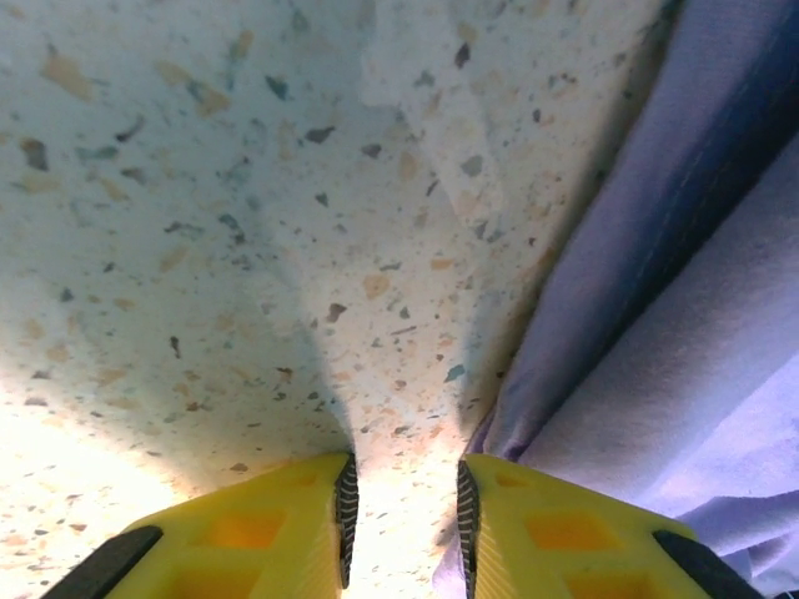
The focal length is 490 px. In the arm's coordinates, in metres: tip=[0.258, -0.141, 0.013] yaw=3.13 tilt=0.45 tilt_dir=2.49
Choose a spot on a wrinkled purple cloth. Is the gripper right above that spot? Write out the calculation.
Wrinkled purple cloth: pixel (651, 392)
Spot straight below the gripper: (398, 458)
Gap right in the picture ≈ 0.040 m
Gap up in the picture ≈ 0.021 m
Picture right, in the arm's axes = (cos(yaw), sin(yaw)) = (cos(3.13), sin(3.13)) = (-1.000, 0.012)
Picture up, in the arm's axes = (-sin(yaw), cos(yaw)) = (-0.012, -1.000)
Move = gap right × picture right + gap up × picture up = 0.040 × (-1.000, 0.012) + 0.021 × (-0.012, -1.000) = (-0.040, -0.021) m
Goal = tip + move = (0.258, -0.141) + (-0.040, -0.021) = (0.218, -0.162) m
Length of the move = √((-0.040)² + (-0.021)²) = 0.045 m
Lined up (within 0.02 m)? 0.045 ≥ 0.02, so no
